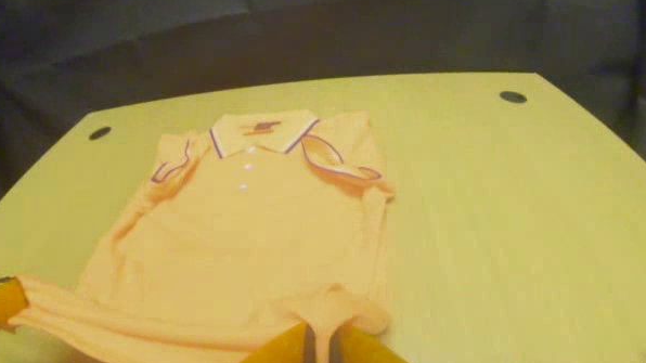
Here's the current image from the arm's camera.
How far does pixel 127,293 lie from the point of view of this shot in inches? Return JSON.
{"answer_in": 11.9}
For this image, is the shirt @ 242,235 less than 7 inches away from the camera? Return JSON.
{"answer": false}
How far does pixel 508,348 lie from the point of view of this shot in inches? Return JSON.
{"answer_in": 8.9}
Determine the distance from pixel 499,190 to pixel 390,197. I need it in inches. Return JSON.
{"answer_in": 5.4}
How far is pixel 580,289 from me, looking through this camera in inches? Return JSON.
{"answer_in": 9.9}
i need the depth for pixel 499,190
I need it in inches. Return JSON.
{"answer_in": 15.2}
